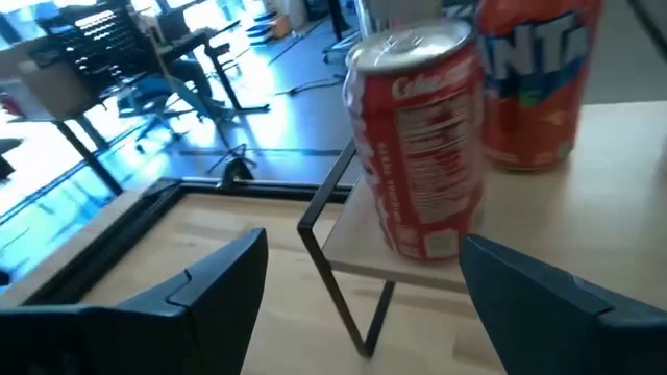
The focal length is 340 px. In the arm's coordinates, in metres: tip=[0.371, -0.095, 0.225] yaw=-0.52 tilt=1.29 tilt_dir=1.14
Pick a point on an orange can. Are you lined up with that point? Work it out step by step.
Orange can: pixel (536, 34)
Going straight down, the gripper lands: below the picture
Error right in the picture ≈ 0.103 m
Error up in the picture ≈ 0.120 m
Picture right, in the arm's axes = (cos(yaw), sin(yaw)) = (cos(-0.52), sin(-0.52)) = (0.868, -0.497)
Picture up, in the arm's axes = (-sin(yaw), cos(yaw)) = (0.497, 0.868)
Move = error right · picture right + error up · picture up = 0.103 · (0.868, -0.497) + 0.120 · (0.497, 0.868) = (0.149, 0.053) m
New position = tip + move = (0.371, -0.095) + (0.149, 0.053) = (0.520, -0.042) m
Length of the move = √(0.149² + 0.053²) = 0.158 m
Lined up (within 0.02 m)? 0.158 ≥ 0.02, so no
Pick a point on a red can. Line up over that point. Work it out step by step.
Red can: pixel (415, 74)
Going straight down, the gripper lands: below the picture
Error right in the picture ≈ 0.030 m
Error up in the picture ≈ 0.066 m
Picture right, in the arm's axes = (cos(yaw), sin(yaw)) = (cos(-0.52), sin(-0.52)) = (0.868, -0.497)
Picture up, in the arm's axes = (-sin(yaw), cos(yaw)) = (0.497, 0.868)
Move = error right · picture right + error up · picture up = 0.030 · (0.868, -0.497) + 0.066 · (0.497, 0.868) = (0.059, 0.042) m
New position = tip + move = (0.371, -0.095) + (0.059, 0.042) = (0.430, -0.053) m
Length of the move = √(0.059² + 0.042²) = 0.072 m
Lined up before moving (within 0.02 m)? 0.072 ≥ 0.02, so no
